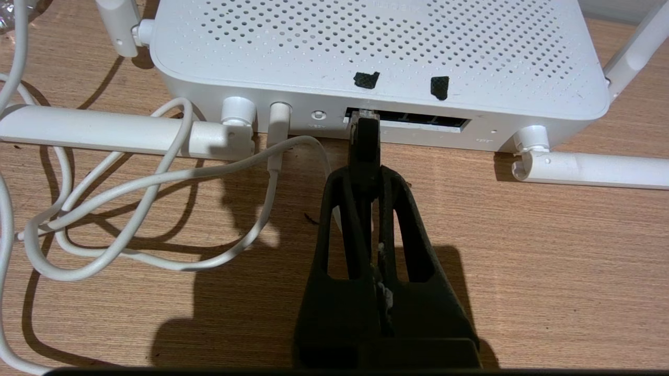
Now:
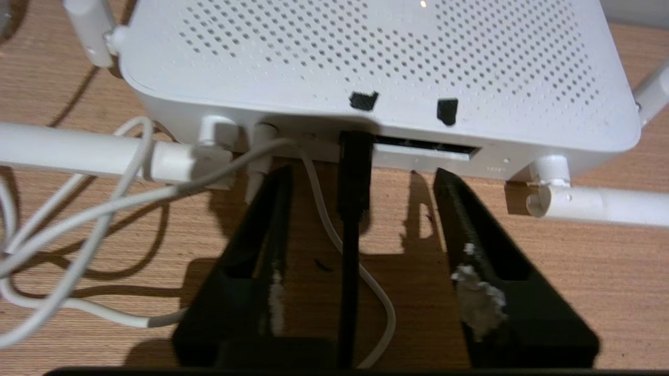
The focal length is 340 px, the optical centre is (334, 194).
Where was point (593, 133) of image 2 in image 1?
[568, 104]
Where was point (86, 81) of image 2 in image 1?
[111, 71]
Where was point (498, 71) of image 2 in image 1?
[484, 52]
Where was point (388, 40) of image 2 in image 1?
[385, 27]
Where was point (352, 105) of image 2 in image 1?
[356, 84]
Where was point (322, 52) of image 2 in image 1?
[327, 38]
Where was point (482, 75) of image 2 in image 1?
[469, 55]
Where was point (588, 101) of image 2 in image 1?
[563, 76]
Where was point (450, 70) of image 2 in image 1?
[441, 51]
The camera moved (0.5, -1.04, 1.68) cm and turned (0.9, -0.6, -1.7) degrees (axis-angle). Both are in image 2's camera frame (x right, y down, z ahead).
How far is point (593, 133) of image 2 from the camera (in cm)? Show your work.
In image 1: (568, 104)
Lens distortion: small
With the camera's turn undone = (568, 104) rotated by (-0.9, 0.6, 1.7) degrees = (575, 116)
Parallax in x = 575 - 593 = -18 px
Pixels from centre = 575 - 334 = 241 px
Depth = (focal length * move right - pixels from centre * move ahead) / parallax = (340 * 0.5 - 241 * 1.68) / (-18) = (170 - 404.88) / (-18) = -234.88 / (-18) = 13.0 cm
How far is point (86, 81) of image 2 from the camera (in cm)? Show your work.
In image 1: (111, 71)
Lens distortion: small
With the camera's turn undone = (111, 71) rotated by (-0.9, 0.6, 1.7) degrees = (121, 71)
Parallax in x = 121 - 86 = 35 px
Pixels from centre = 121 - 334 = -213 px
Depth = (focal length * move right - pixels from centre * move ahead) / parallax = (340 * 0.5 - (-213) * 1.68) / 35 = (170 - (-357.84)) / 35 = 527.84 / 35 = 15.1 cm
